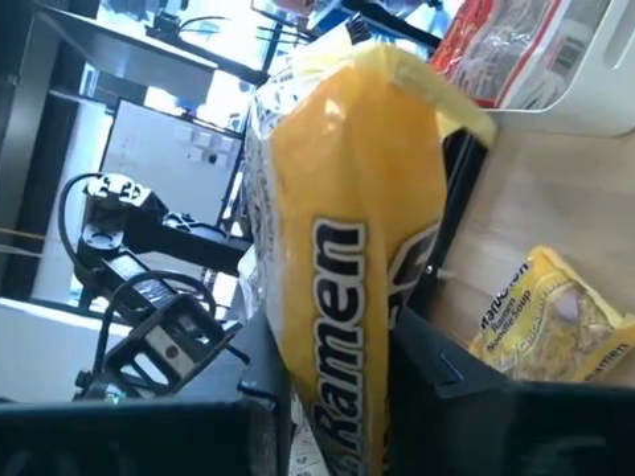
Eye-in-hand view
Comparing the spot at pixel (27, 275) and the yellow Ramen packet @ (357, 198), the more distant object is the spot at pixel (27, 275).
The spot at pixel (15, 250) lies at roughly 2.75 m from the camera.
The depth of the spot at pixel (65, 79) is 2.76 m.
